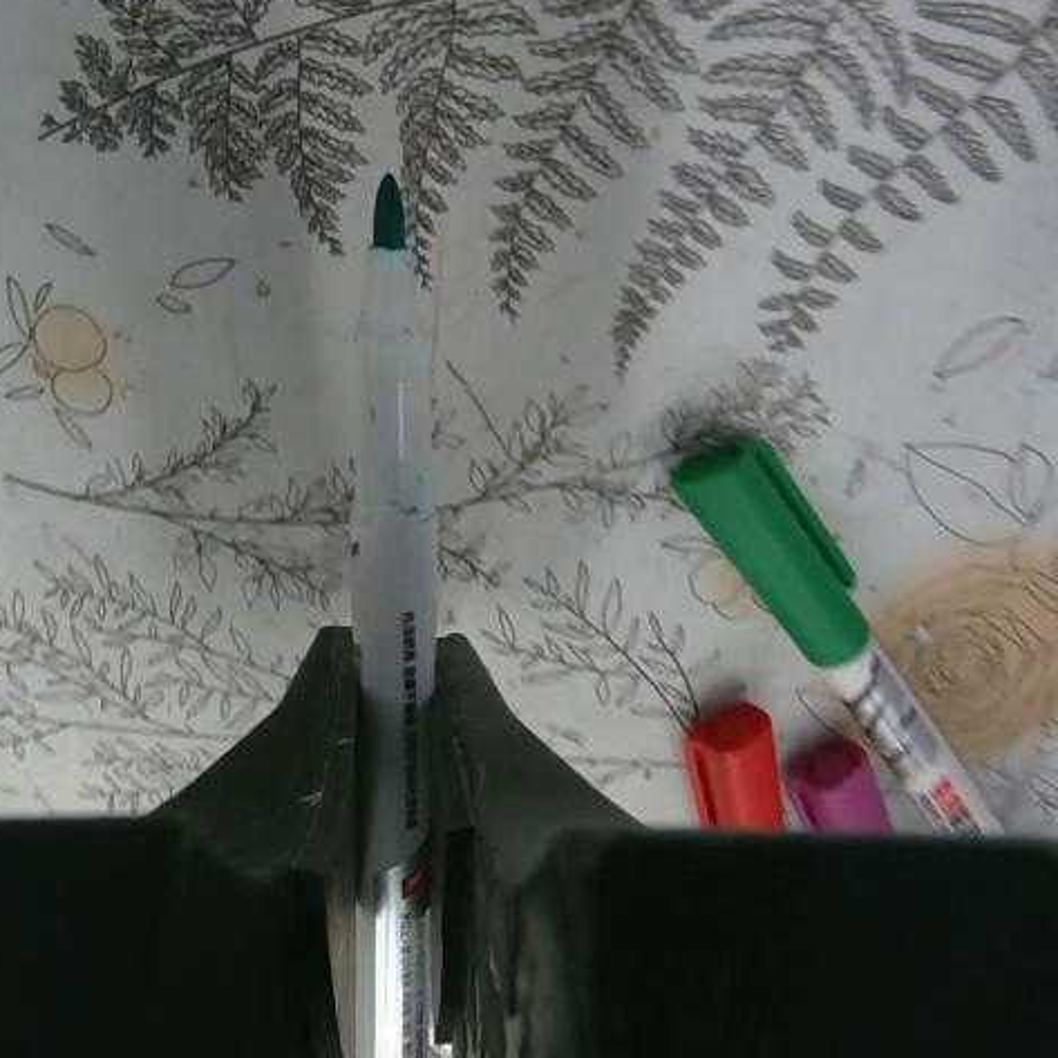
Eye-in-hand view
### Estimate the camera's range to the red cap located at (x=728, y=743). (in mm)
It's 162 mm away.

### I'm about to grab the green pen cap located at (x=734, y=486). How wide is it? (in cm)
Somewhere near 1.5 cm.

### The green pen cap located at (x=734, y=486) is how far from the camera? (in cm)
It's roughly 13.7 cm from the lens.

